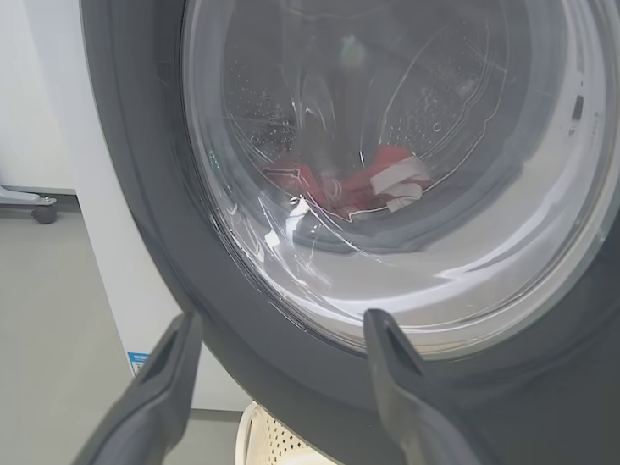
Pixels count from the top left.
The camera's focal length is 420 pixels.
How far away from the viewer does the surface at x=412, y=141 sit in metres? No need to be exact.
=> 0.43
In this picture, how far from the camera is the surface at x=334, y=55 in metres? No need to be exact.
=> 0.38
Has the surface at x=13, y=206 got more than 2 m of space between it and the camera?
=> no
What's the camera depth reading for the surface at x=522, y=152 in metres? No need to be exact.
=> 0.37
what depth is the surface at x=489, y=79 at
Report lengths in metres. No need to be exact.
=> 0.37
Report the depth value at the surface at x=340, y=221. Report lengths in metres. No need to be exact.
=> 0.44
What's the depth of the surface at x=501, y=176 in this frame in metres? No need to be exact.
=> 0.39
